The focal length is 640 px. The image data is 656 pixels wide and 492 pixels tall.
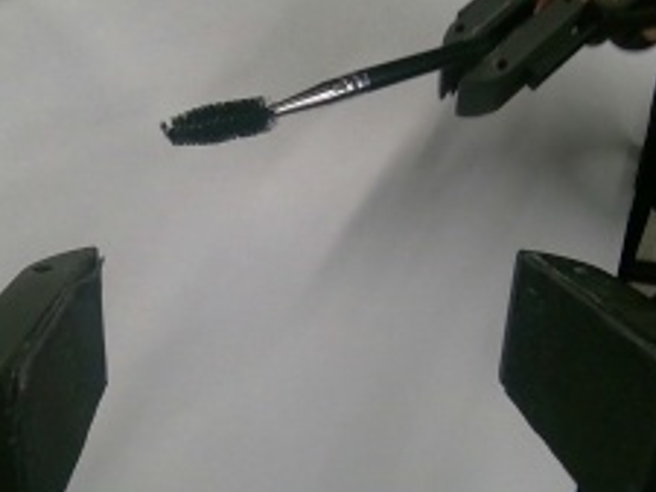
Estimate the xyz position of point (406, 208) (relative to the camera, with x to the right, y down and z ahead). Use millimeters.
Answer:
(32, -15, 272)

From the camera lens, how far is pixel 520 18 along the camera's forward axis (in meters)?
0.199

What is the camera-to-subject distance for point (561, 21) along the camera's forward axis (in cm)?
19.3

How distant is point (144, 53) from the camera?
233mm

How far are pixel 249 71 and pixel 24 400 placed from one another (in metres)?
0.212

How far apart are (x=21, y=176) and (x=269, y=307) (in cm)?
9.0

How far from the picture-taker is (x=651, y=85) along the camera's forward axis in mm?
443

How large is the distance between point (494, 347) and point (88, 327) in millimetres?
201

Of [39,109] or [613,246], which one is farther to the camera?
[613,246]

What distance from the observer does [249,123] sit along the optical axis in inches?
5.30

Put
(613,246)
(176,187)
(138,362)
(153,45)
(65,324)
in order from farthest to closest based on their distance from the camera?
(613,246), (153,45), (176,187), (138,362), (65,324)

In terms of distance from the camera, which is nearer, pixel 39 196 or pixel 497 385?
pixel 39 196

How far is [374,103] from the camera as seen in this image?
0.291m

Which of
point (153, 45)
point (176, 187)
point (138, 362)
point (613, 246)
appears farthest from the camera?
point (613, 246)

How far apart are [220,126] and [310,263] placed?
0.106 metres

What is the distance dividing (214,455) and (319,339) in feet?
0.187

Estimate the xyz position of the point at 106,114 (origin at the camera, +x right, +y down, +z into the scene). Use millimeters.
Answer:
(-77, -45, 213)

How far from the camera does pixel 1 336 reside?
7.1 centimetres

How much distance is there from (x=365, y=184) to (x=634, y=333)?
189 millimetres

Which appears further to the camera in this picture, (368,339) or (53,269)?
(368,339)

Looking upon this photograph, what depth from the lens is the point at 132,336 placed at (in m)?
0.183

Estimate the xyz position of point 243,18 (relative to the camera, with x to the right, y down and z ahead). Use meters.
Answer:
(-0.036, -0.096, 0.270)

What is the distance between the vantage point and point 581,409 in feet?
0.291
